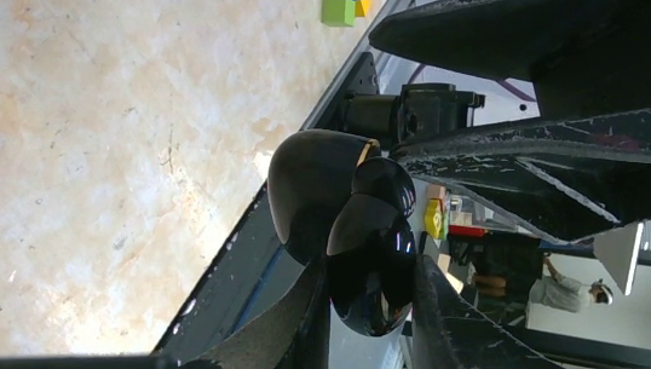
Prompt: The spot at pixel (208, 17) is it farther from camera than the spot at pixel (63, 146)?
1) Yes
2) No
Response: 1

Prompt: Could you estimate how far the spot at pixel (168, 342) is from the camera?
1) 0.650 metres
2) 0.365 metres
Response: 2

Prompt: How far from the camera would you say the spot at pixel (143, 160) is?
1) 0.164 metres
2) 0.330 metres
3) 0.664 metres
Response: 2

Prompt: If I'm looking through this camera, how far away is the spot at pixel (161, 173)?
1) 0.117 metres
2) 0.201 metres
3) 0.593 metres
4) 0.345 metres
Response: 4

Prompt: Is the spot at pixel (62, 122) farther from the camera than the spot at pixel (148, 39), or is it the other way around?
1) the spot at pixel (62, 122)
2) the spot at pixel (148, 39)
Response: 2

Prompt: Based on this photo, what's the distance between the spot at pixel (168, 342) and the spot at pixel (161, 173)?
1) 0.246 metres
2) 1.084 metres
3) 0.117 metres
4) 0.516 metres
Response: 3

